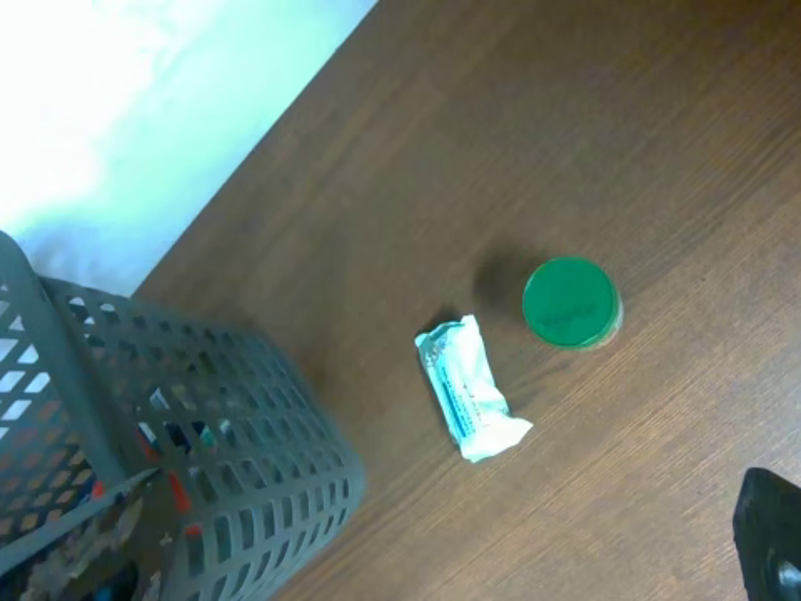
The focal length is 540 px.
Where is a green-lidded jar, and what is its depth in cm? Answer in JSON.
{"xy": [571, 303], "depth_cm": 38.9}
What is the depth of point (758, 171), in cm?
43.4
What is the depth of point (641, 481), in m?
0.435
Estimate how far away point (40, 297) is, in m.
0.299
